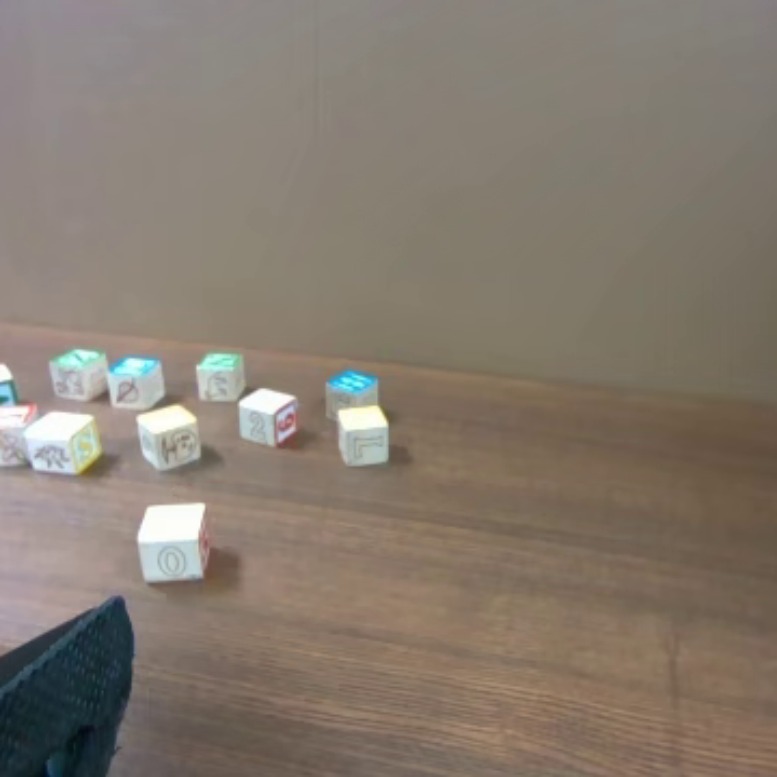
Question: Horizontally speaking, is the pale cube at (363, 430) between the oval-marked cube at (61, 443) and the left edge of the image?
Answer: no

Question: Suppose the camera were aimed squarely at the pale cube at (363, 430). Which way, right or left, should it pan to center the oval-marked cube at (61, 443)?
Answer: left

